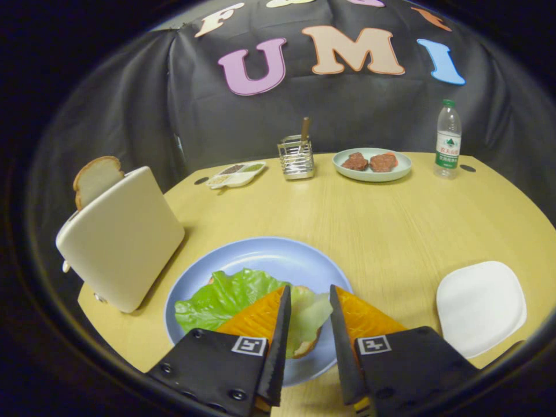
how far is it pixel x=328, y=212 to pixel x=387, y=168
[cm] Answer: 23.5 centimeters
For this image, determine the depth of pixel x=454, y=295. [cm] Answer: 11.1 centimeters
Let me know the depth of pixel x=387, y=168. [cm] Answer: 40.6 centimeters
Pixel x=328, y=212 vs pixel x=372, y=341: is the first one farther from the camera? Answer yes or no. Answer: yes
Pixel x=293, y=137 is how far from the camera? [cm] Answer: 48.7 centimeters
Kindly provide the distance between pixel x=454, y=295 and pixel x=372, y=341. [cm] Answer: 15.6 centimeters
